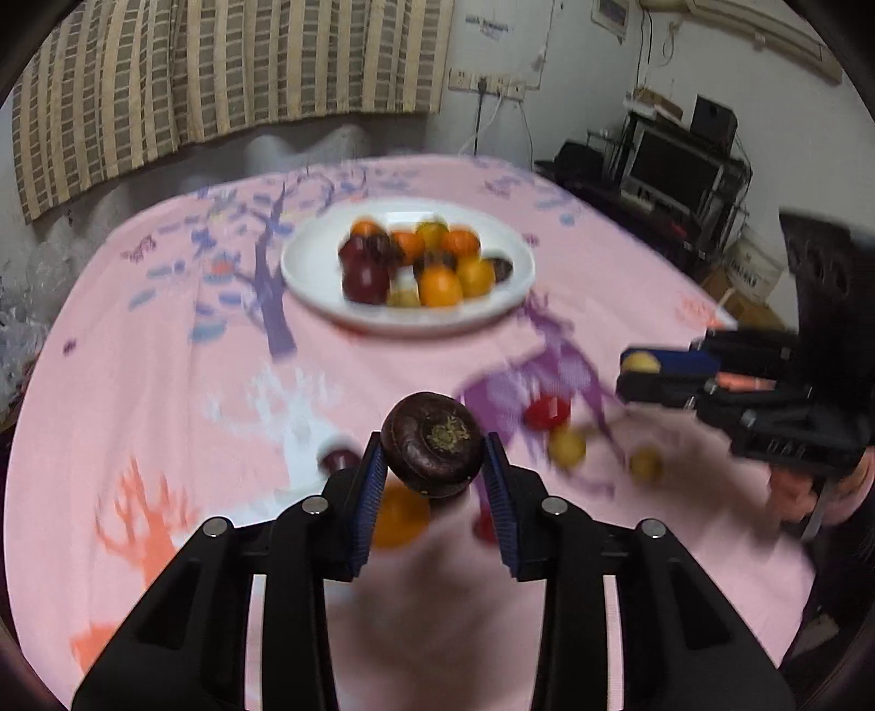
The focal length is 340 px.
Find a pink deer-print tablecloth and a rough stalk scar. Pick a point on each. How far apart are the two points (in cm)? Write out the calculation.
Pink deer-print tablecloth: at (164, 383), depth ≈ 20.6 cm
Rough stalk scar: at (451, 437), depth ≈ 10.7 cm
Gap across the image ≈ 22.1 cm
Depth gap = 20.6 - 10.7 = 9.9 cm
Distance = √(gap across the image² + depth gap²) = √(22.1² + 9.9²) = 24.2 cm
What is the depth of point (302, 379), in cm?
23.3
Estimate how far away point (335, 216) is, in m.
0.367
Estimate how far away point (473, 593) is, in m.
0.146
